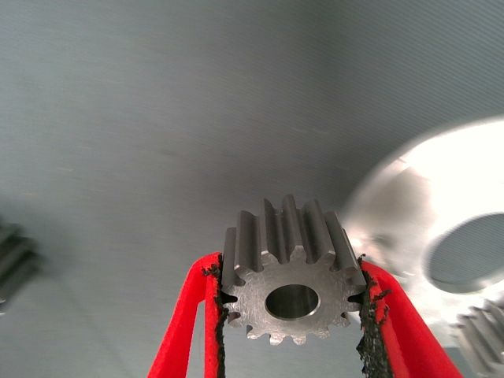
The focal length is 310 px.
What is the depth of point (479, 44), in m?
0.113
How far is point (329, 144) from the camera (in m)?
0.131
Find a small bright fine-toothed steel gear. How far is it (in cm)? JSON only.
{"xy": [291, 271], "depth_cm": 7.9}
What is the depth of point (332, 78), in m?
0.119
